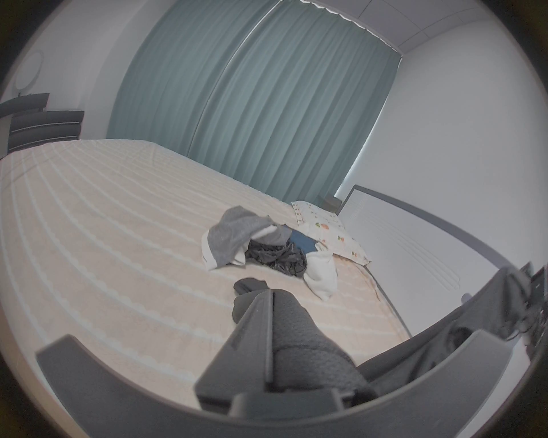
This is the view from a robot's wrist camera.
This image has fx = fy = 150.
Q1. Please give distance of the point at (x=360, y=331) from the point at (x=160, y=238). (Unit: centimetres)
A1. About 63.3 cm, straight-line.

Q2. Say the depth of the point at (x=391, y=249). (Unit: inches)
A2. Roughly 25.1 in from the viewpoint.

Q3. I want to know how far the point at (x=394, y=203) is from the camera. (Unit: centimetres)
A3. I'd say 72.9 cm.

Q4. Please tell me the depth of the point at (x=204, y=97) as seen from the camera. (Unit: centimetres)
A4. It's 122.1 cm away.

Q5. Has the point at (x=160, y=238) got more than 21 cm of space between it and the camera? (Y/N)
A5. Y

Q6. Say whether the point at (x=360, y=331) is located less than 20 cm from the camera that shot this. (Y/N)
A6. N

